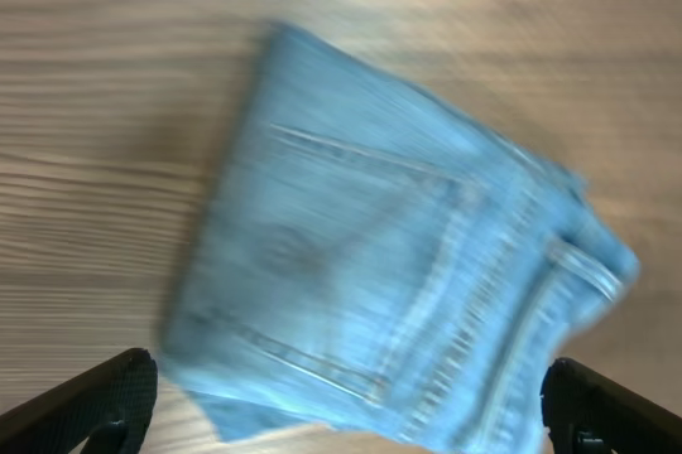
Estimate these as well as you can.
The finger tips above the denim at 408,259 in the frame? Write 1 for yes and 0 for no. 0
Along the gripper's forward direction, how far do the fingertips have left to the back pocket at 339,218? 5.3 in
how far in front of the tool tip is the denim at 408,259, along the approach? 5.4 in
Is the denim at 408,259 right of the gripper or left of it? right
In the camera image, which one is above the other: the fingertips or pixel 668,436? the fingertips
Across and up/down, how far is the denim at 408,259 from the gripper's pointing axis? right 1.3 in; down 2.0 in
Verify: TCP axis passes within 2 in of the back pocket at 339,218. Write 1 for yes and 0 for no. 1
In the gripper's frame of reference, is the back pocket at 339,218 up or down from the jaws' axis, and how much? down 0.9 in
